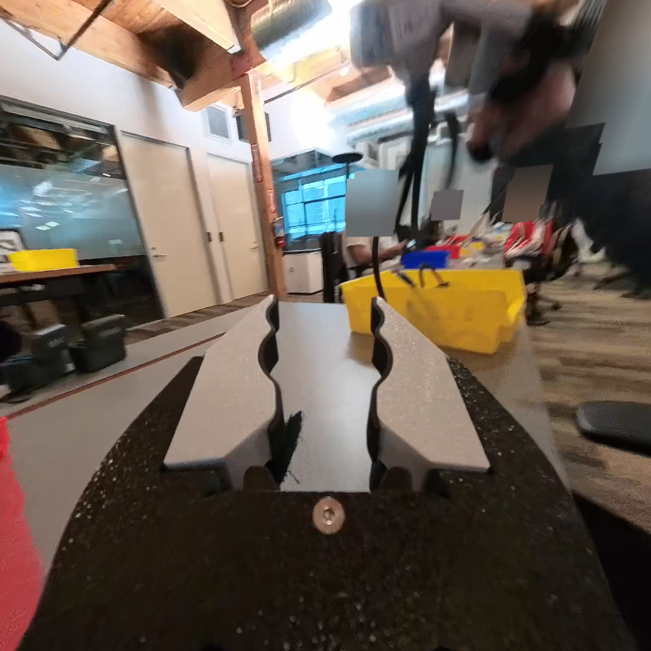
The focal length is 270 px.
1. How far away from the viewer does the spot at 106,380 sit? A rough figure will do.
Estimated at 0.44 metres.
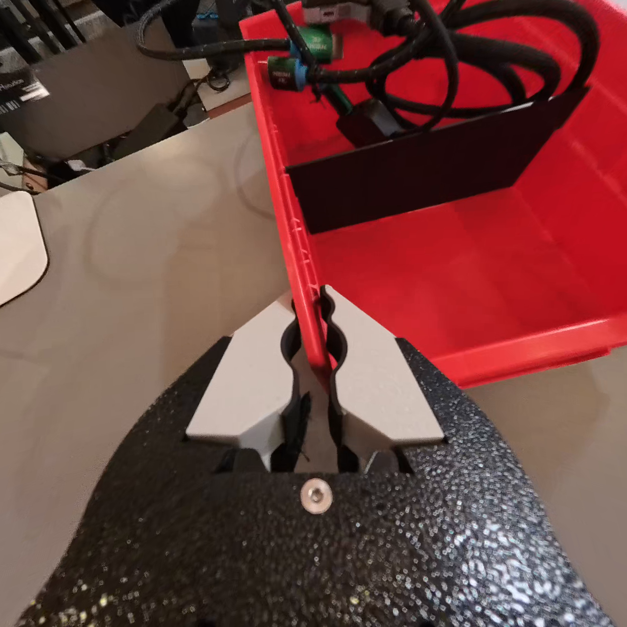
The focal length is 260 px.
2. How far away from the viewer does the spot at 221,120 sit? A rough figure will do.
Estimated at 0.33 metres.
